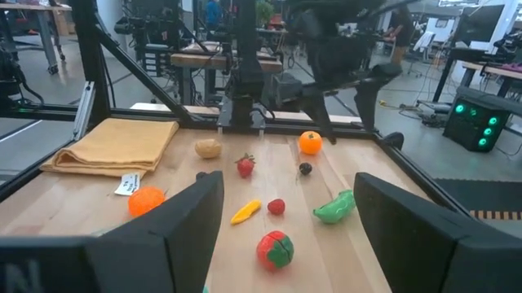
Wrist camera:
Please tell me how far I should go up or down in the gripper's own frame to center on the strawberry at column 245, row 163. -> 15.5 cm down
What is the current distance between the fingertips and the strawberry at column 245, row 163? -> About 39.6 cm
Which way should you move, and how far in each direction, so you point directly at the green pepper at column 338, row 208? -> 10.8 cm to the right / 17.8 cm down
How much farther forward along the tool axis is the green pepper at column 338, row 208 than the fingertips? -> About 24.6 cm
